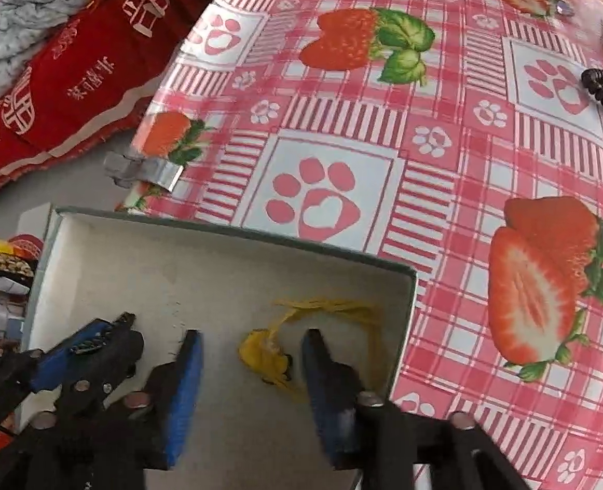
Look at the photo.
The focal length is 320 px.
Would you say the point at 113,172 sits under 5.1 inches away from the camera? no
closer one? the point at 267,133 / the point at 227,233 the point at 227,233
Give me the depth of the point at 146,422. 2.3 inches
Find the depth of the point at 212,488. 4.7 inches
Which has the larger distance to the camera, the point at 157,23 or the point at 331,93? the point at 157,23
